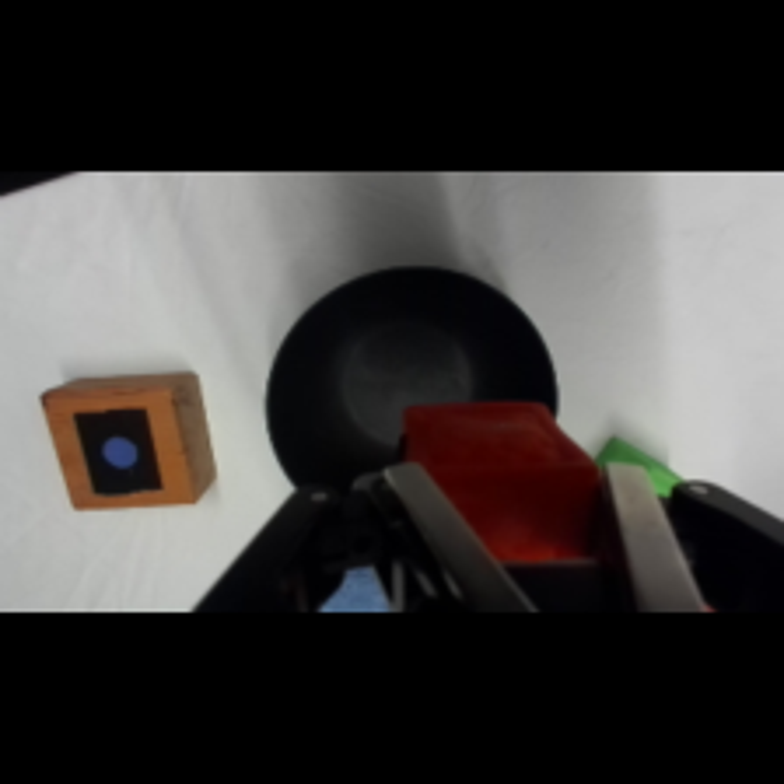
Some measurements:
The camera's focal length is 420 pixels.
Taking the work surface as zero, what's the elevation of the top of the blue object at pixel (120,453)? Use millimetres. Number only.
38

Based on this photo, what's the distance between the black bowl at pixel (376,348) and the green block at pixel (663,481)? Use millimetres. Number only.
212

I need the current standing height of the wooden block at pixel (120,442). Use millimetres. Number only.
38

